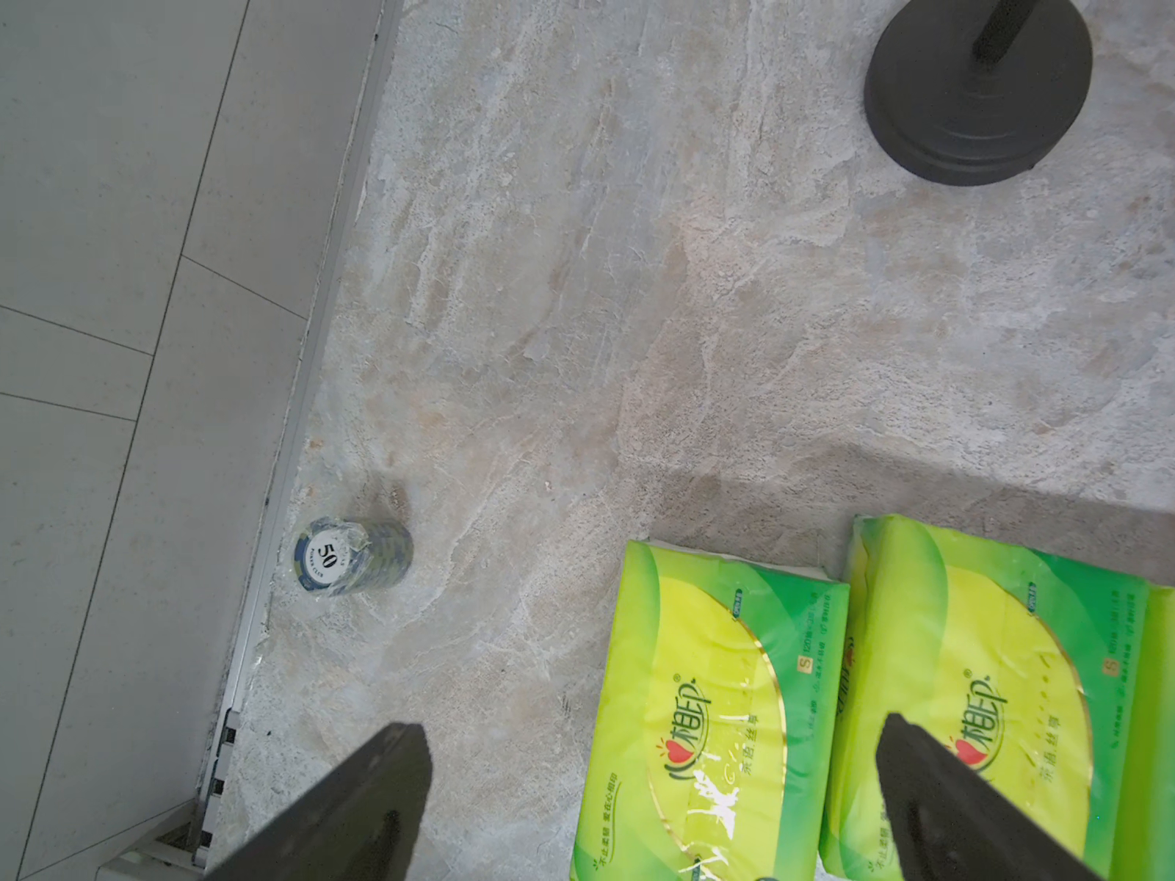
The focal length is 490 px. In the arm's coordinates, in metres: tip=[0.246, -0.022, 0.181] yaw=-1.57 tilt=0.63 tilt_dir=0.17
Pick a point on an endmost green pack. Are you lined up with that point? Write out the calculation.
Endmost green pack: at (711, 741)
Where the gripper would land if lowered straight down: (686, 640)
Offset right in the image ≈ 0.010 m
Offset up in the image ≈ -0.035 m
Image right, in the arm's axes = (cos(yaw), sin(yaw)) = (cos(-1.57), sin(-1.57)) = (0.001, -1.000)
Image up, in the arm's axes = (-sin(yaw), cos(yaw)) = (1.000, 0.001)
Move = offset right × image right + offset up × image up = 0.010 × (0.001, -1.000) + (-0.035) × (1.000, 0.001) = (-0.035, -0.010) m
Goal = tip + move = (0.246, -0.022) + (-0.035, -0.010) = (0.211, -0.032) m
Length of the move = √((-0.035)² + (-0.010)²) = 0.036 m
Lined up (within 0.02 m)? 0.036 ≥ 0.02, so no
